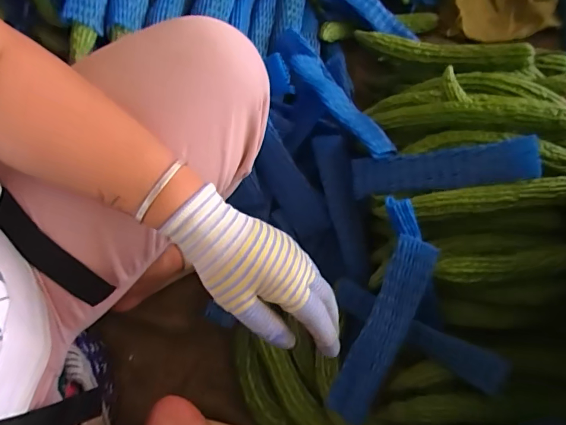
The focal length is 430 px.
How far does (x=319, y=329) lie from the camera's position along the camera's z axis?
13.48 inches

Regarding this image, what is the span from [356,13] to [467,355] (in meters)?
0.63

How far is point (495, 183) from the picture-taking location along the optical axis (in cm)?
54.2

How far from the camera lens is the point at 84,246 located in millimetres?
402

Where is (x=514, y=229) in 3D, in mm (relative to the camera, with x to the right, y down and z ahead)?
(305, 22, 553)

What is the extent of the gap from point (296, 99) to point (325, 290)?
437mm

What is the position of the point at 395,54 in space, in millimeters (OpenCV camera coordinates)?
(193, -270, 716)

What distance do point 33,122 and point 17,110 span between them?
13 millimetres

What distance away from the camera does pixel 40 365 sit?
0.37 m

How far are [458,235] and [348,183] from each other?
0.19 m

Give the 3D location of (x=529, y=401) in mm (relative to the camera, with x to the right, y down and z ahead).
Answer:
(318, 243, 548)

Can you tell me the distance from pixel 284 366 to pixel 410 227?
26.0cm

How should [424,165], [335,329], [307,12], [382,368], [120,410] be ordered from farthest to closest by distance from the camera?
[307,12]
[120,410]
[424,165]
[382,368]
[335,329]

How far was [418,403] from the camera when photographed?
0.58m

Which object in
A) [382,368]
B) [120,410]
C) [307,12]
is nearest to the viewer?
[382,368]

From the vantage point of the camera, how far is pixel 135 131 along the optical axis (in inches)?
13.08

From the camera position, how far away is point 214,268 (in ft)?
1.07

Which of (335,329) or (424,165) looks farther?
(424,165)

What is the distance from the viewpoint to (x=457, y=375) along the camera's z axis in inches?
22.51

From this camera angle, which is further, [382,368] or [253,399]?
[253,399]

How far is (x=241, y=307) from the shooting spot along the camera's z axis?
1.085 feet

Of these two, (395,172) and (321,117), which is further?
(321,117)

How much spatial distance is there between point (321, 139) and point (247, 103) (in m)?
0.29
